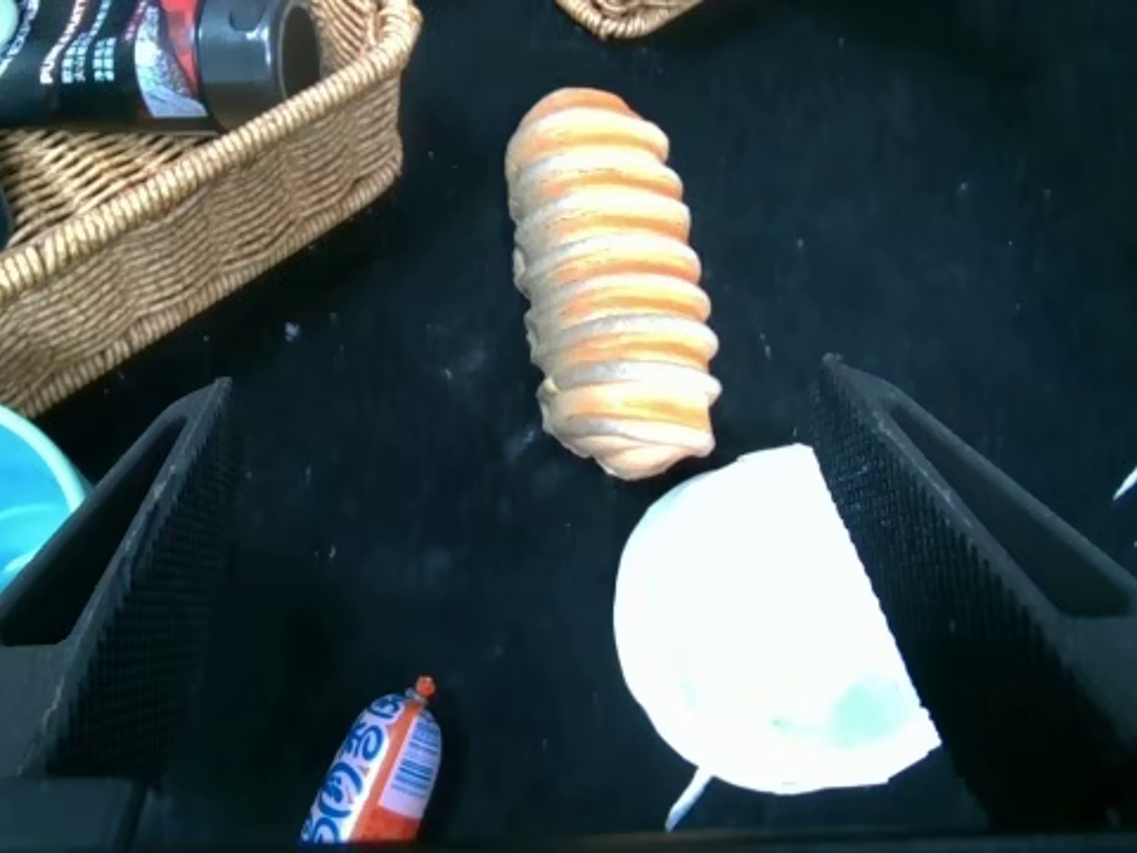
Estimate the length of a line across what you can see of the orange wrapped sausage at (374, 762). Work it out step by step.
True size ≈ 2.7 cm
Edge pixels: (338, 749), (434, 784)
Apparent size = √((434 - 338)² + (784 - 749)²) = 102 px
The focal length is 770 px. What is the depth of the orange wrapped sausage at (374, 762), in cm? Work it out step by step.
Distance from the camera = focal length · true size / apparent size = 770 · 2.7 / 102 = 20.4 cm
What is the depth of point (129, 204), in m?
0.205
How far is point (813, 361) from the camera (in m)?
0.287
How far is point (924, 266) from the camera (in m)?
0.309
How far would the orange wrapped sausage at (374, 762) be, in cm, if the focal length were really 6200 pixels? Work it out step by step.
Distance from the camera = focal length · true size / apparent size = 6200 · 2.7 / 102 = 164.1 cm
